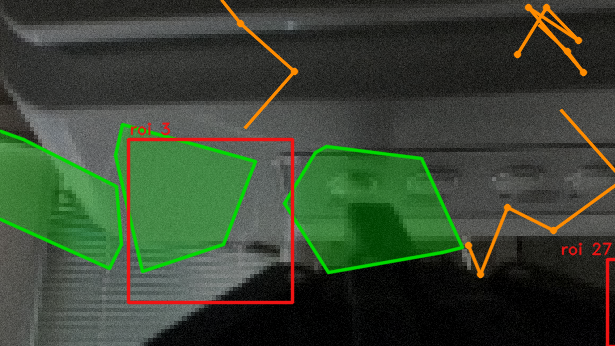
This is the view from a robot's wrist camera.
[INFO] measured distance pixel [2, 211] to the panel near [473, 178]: 1.085 metres
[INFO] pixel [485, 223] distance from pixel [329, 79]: 0.097 metres
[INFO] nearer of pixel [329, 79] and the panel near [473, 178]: Pixel [329, 79]
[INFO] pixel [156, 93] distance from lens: 0.145 metres
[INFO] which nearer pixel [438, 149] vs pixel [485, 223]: Pixel [438, 149]
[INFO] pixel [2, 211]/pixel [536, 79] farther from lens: Pixel [2, 211]
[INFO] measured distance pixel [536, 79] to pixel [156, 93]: 0.100 metres
